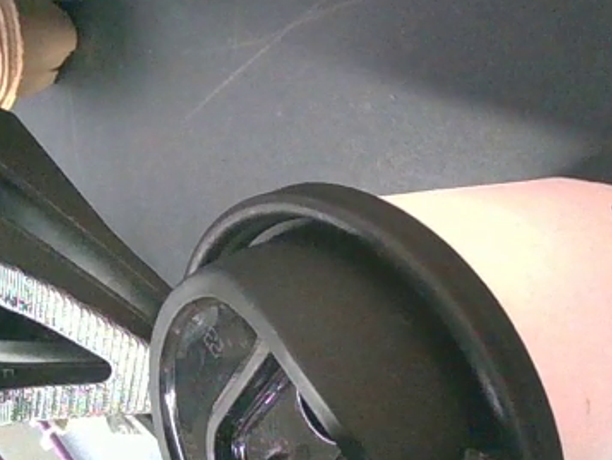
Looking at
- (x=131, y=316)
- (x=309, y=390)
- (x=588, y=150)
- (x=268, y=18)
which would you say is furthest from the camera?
(x=268, y=18)

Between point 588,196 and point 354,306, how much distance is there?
3.39 inches

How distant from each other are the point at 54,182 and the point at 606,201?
129 mm

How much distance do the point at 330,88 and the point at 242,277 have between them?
0.167 meters

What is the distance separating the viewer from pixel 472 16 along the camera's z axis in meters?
0.204

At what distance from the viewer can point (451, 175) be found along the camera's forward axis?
0.222 metres

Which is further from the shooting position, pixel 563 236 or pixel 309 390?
pixel 563 236

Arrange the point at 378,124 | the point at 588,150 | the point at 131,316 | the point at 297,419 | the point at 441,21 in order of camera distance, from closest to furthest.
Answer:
the point at 297,419 → the point at 131,316 → the point at 588,150 → the point at 441,21 → the point at 378,124

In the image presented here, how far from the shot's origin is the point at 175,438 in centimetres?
13.3

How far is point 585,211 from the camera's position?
5.56 inches

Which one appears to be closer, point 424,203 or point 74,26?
point 424,203

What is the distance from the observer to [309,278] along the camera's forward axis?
0.326 feet

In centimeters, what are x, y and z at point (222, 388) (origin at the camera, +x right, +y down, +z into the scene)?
(-1.5, 2.8, 12.0)

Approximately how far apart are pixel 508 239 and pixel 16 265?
94mm

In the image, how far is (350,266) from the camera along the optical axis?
101mm

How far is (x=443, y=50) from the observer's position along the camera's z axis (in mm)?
214

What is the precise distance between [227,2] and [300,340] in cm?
23.1

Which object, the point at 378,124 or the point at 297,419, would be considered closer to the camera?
the point at 297,419

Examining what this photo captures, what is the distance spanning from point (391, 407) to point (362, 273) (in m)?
0.021

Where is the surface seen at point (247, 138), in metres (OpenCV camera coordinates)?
(-0.025, -0.040, 0.300)

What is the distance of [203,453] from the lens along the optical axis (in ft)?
0.416

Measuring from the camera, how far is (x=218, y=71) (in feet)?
1.003

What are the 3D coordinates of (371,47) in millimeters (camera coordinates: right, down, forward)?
(23, -64, 237)
